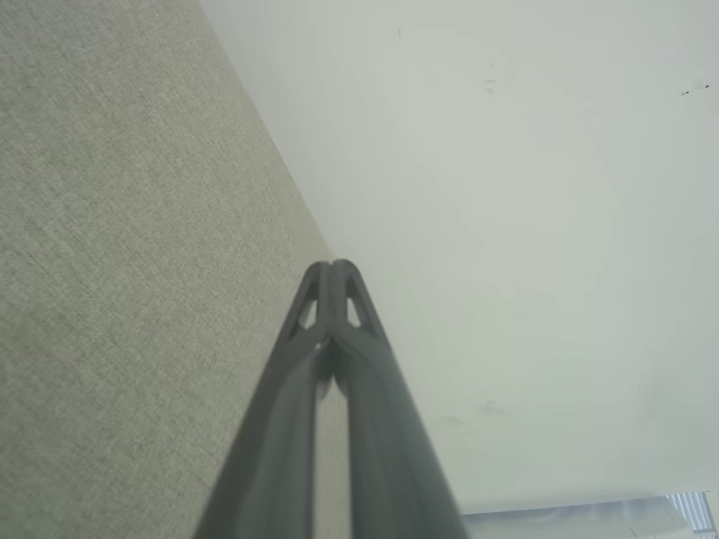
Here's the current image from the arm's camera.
The segment joining the pale wall seen at (571,206) and point (469,477) has a length of 34 in.
Between the pale wall seen at (571,206) and point (70,219), the one that lies farther from the camera is the pale wall seen at (571,206).
Checking point (469,477) against point (620,303), the one with less depth is point (620,303).
